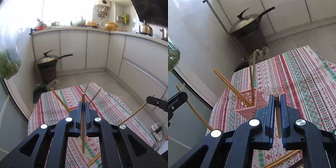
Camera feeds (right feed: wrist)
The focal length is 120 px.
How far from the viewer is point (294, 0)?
90.5 cm

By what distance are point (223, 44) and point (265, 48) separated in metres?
0.384

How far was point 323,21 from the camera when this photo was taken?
99.2 centimetres

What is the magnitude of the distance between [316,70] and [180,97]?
17.43 inches

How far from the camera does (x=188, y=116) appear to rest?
50.4 centimetres

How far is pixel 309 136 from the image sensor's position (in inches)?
2.34

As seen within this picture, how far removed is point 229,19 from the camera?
3.804 ft

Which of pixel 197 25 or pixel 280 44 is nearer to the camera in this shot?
pixel 197 25

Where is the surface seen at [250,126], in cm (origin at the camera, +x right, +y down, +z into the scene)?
(-0.2, 2.6, 7.4)

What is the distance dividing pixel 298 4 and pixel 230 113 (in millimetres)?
1086

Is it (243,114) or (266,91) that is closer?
(243,114)

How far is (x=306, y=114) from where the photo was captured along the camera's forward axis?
0.347 metres

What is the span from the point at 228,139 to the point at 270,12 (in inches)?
48.16

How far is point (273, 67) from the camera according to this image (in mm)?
565

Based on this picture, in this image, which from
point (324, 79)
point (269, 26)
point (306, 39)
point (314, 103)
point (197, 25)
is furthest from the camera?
point (269, 26)

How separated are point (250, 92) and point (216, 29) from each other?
0.825 metres

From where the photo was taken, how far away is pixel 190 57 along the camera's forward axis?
0.701 metres

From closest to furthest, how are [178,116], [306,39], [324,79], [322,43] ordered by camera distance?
[324,79] < [178,116] < [322,43] < [306,39]

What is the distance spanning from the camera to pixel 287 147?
63mm

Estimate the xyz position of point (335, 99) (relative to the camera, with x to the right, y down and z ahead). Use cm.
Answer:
(25.4, 5.8, 31.8)

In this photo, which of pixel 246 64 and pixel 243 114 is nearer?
pixel 243 114

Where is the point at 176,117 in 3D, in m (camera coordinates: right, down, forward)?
(-0.324, 0.150, 0.439)

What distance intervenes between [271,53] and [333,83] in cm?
87.3
